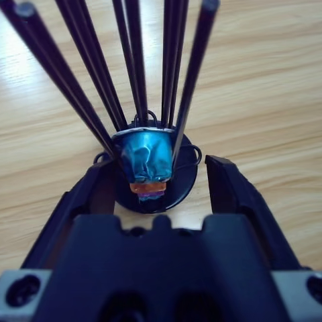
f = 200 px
### What distance separates the blue capsule at pixel (149, 159) from the camera? Roughly is fine.
Estimated at 10cm.

### Say the depth of the spot at pixel (319, 255). Roughly is fine.
About 21cm.

### Compute the depth of the spot at pixel (295, 113) in camera coordinates. Roughly is fine.
It's about 25cm away.

### Is the spot at pixel (200, 155) nearer the camera than the spot at pixel (245, 58) is? Return a boolean.
True

### Tell me the distance from the viewpoint to the spot at pixel (26, 141). Roughly is fine.
It's 24cm away.

### Kindly provide the distance between the spot at pixel (200, 155) and the blue capsule at pixel (149, 159). Roughly is fine.
Straight line: 14cm.

### How far away does the spot at pixel (74, 58) sit from the point where this was shot? Roughly is fine.
Maybe 27cm.

### Estimate how far from the lens the spot at pixel (258, 32) is. Roughly is fine.
The spot at pixel (258, 32) sits about 29cm away.

